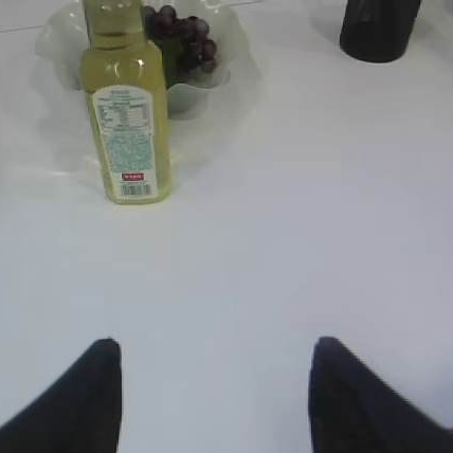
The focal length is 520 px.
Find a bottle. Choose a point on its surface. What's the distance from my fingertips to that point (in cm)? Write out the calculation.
Where the fingertips would meet: pixel (215, 373), depth: about 12.0 cm
Bottle: pixel (126, 116), depth: about 39.4 cm
Ahead = object depth - fingertip depth = 39.4 - 12.0 = 27.4 cm
Right of the fingertips: about -6.2 cm
Down from the fingertips: about -12.2 cm
Distance = sqrt(ahead^2 + right^2 + down^2) = sqrt(27.4^2 + (-6.2)^2 + (-12.2)^2) = 30.6 cm
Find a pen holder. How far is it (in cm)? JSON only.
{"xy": [380, 26], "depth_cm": 58.0}
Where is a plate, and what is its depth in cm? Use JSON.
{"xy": [224, 76], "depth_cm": 53.6}
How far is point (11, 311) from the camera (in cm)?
40.2
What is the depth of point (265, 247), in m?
0.44
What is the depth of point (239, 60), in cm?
61.6
